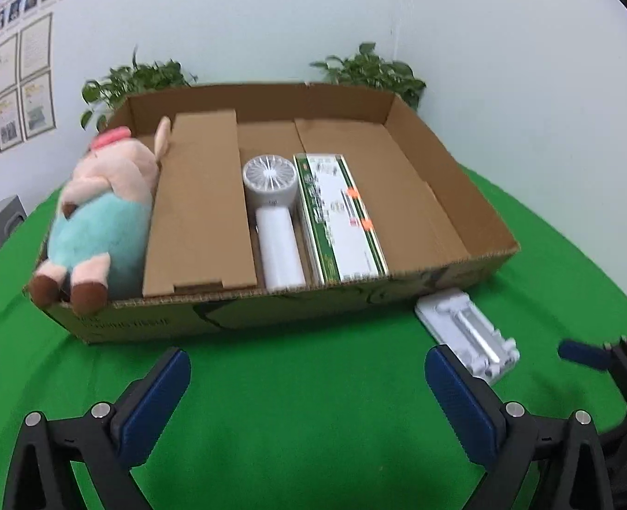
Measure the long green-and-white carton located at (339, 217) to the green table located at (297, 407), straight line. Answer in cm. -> 17.2cm
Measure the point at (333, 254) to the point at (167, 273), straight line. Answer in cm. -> 13.5cm
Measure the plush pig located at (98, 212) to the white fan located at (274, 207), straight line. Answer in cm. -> 15.8cm
